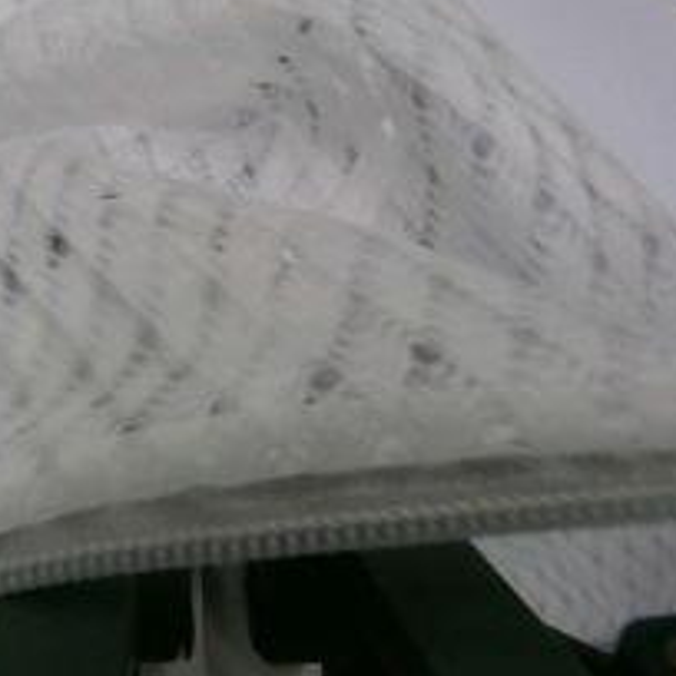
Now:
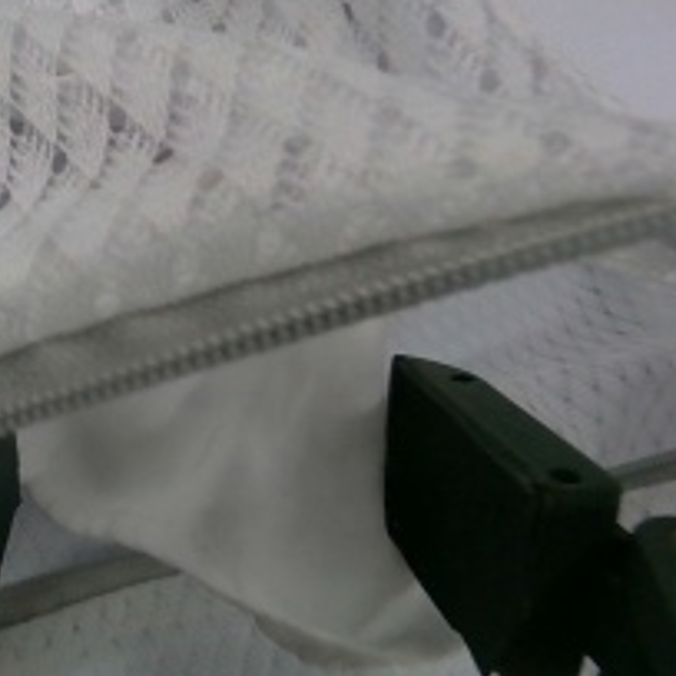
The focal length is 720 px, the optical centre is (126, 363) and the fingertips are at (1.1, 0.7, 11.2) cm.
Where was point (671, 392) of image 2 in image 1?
out of view
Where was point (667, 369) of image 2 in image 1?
out of view
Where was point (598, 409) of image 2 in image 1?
[629, 571]
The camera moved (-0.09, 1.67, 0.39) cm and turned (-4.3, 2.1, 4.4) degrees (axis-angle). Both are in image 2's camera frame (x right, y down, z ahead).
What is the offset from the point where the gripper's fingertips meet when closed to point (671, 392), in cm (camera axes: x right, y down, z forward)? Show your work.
Same point in image 1: out of view, so can't triangulate
Depth by eye ≈ 17.9 cm
Right of the camera ≈ 13.7 cm
Down from the camera ≈ 0.7 cm
Offset = (right, down, depth) − fingertips = (13.7, 0.7, 17.9) − (1.1, 0.7, 11.2) = (12.6, 0.0, 6.7) cm
Would the fingertips close on that exact spot? no
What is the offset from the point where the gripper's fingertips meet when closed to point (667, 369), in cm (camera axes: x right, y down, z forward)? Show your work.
Same point in image 1: out of view, so can't triangulate
Depth by eye ≈ 18.2 cm
Right of the camera ≈ 13.9 cm
Down from the camera ≈ 0.2 cm
Offset = (right, down, depth) − fingertips = (13.9, 0.2, 18.2) − (1.1, 0.7, 11.2) = (12.8, -0.5, 7.0) cm
Would the fingertips close on that exact spot? no
